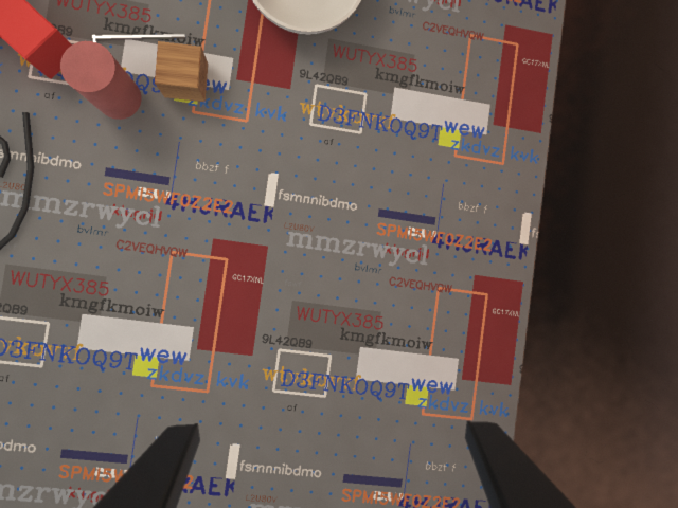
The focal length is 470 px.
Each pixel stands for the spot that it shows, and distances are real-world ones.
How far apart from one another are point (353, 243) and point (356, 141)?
99 millimetres

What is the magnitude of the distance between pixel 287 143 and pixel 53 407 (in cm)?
31.7

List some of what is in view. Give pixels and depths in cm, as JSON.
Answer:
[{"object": "hex key", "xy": [138, 37], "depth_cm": 42.9}, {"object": "cylinder", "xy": [101, 79], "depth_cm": 36.3}, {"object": "block", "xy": [181, 71], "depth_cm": 40.0}]

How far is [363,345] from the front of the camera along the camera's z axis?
448 mm

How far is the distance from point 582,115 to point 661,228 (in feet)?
0.695

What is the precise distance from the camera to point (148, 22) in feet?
1.423

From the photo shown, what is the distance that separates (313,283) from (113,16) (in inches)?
12.02

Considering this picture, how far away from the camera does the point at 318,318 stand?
1.457 ft

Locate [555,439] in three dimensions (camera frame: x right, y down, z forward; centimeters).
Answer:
(25.3, 21.8, 55.0)

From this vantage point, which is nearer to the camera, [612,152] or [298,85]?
[298,85]

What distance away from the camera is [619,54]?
53.2 cm

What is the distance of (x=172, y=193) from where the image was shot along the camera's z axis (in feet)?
1.417

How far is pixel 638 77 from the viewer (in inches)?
19.53

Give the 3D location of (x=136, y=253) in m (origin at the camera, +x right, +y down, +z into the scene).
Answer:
(-0.184, 0.000, 0.427)

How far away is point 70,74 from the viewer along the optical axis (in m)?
0.360

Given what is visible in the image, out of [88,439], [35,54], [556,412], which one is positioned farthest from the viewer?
[556,412]

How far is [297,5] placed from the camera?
17.53 inches

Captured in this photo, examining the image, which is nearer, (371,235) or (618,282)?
(371,235)
